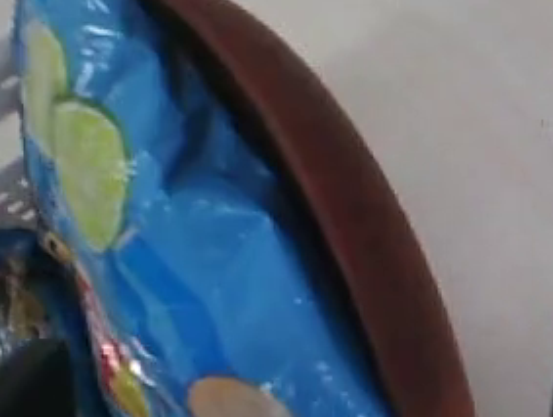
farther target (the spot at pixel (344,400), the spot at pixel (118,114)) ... the spot at pixel (118,114)
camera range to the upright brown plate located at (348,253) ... 0.138 m
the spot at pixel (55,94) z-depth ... 0.175 m
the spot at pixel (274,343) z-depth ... 0.148 m
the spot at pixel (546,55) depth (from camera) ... 0.276 m
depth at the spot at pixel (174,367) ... 0.163 m
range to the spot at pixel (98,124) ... 0.166 m
